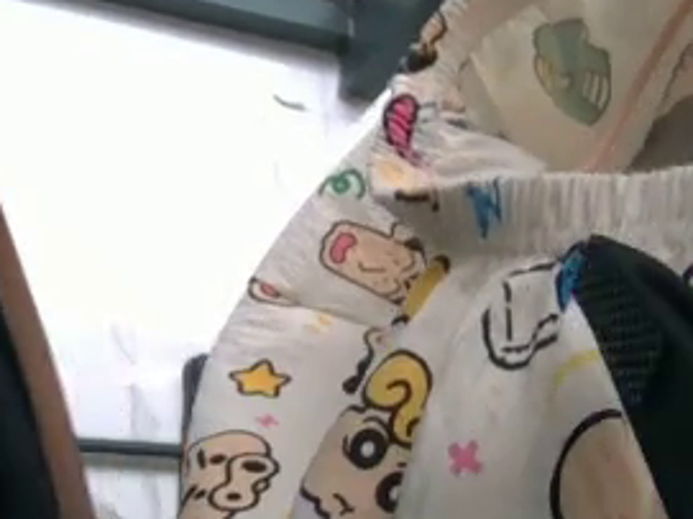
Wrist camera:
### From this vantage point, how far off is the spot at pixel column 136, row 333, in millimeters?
1216 mm.

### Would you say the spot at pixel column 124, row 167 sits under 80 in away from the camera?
Yes.

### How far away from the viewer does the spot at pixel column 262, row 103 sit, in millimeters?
1421 mm.

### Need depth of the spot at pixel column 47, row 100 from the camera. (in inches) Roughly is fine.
50 in.

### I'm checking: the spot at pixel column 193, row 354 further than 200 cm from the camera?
No.

